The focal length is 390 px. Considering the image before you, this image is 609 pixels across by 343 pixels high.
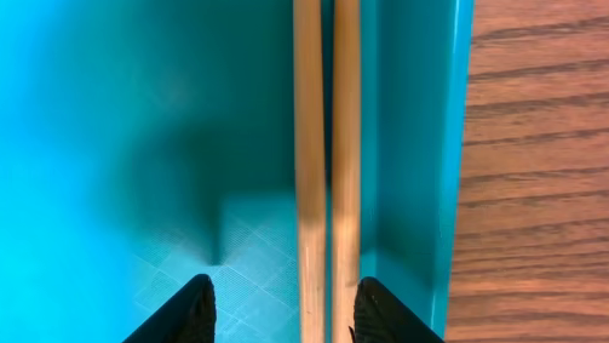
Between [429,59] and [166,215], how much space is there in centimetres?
7.4

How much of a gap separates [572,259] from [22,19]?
0.522ft

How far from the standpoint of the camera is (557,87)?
101mm

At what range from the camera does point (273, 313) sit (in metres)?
0.116

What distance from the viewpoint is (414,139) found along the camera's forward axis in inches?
3.50

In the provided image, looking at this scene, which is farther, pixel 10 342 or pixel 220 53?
pixel 10 342

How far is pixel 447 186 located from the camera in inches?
3.45

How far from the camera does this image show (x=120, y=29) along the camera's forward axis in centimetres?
8.4

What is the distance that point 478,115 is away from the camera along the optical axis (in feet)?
0.334

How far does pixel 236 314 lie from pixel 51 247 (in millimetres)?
54

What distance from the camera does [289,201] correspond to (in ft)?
0.338

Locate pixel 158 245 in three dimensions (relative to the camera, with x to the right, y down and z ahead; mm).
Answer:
(-40, 20, 105)

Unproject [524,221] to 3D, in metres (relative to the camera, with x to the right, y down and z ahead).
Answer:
(0.062, 0.014, 0.115)

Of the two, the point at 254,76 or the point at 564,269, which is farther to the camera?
the point at 564,269

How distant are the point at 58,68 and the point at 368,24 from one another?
2.81 inches

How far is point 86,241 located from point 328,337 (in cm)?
7.3

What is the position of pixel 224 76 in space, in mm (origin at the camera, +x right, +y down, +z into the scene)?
(-19, -22, 90)

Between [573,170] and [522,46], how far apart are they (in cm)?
3.9

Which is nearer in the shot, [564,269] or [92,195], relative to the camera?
[92,195]

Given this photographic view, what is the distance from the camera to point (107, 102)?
0.090 m

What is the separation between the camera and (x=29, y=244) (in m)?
0.101
